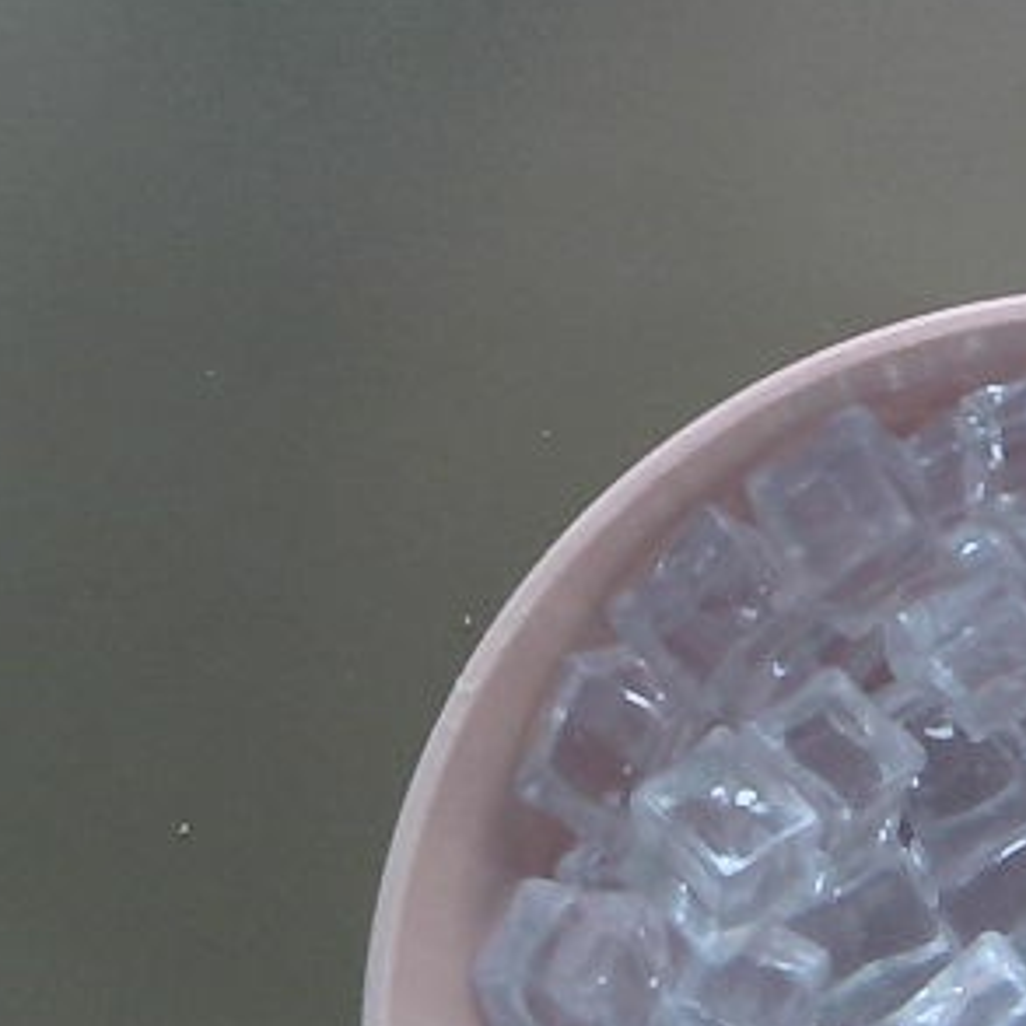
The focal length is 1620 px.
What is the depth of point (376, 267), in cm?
32.6
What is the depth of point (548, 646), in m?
0.231
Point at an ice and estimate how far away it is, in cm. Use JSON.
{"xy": [576, 964], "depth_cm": 24.4}
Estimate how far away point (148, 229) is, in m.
0.334
